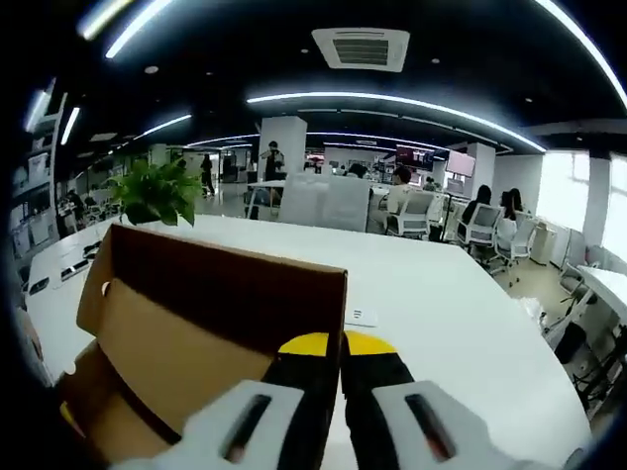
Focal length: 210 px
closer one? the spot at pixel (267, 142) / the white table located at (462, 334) Going with the white table located at (462, 334).
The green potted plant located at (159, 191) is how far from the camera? 49.5 cm or so.
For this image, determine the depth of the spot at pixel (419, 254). 71.0 cm from the camera.
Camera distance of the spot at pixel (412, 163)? 289.2 cm or so.
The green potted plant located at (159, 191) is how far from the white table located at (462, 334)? My estimate is 85.7 cm.
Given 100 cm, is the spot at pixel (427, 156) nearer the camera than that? no
